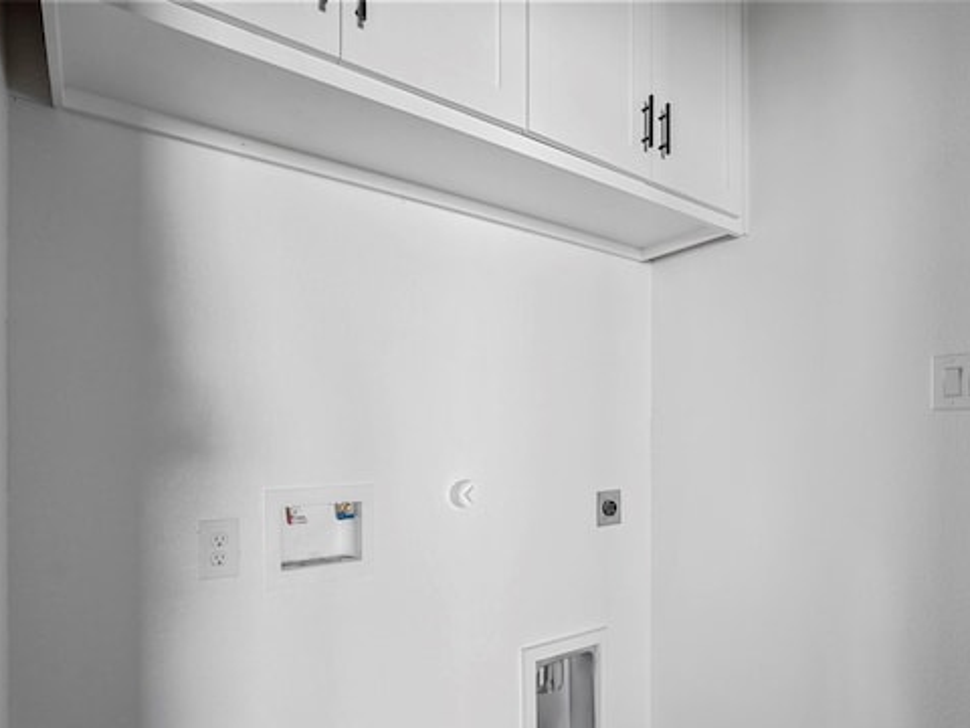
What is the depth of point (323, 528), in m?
1.237
